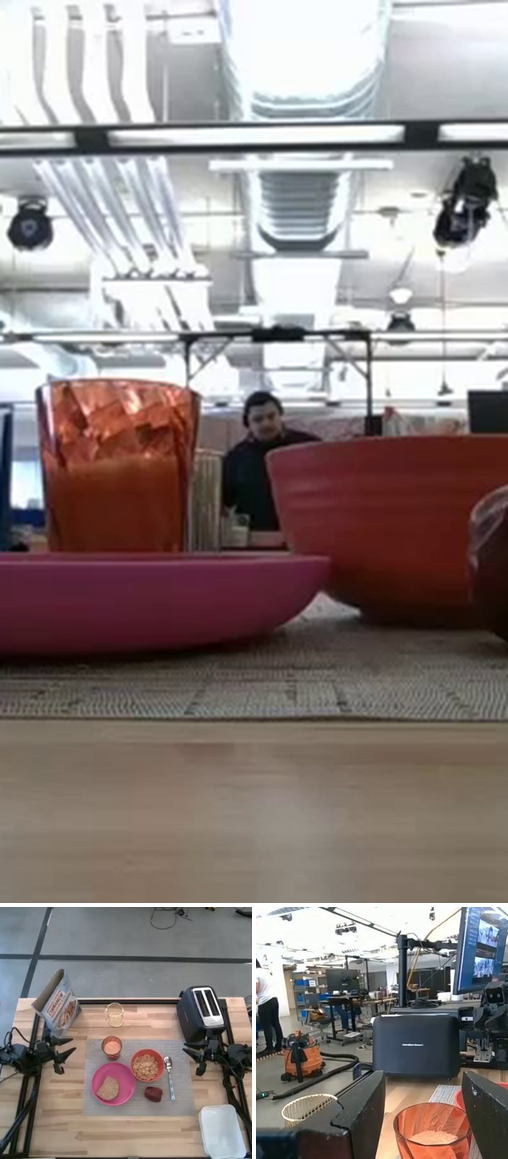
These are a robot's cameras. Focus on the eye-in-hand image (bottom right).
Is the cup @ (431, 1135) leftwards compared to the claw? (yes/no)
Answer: no
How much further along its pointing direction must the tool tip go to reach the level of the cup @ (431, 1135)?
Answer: about 0.144 m
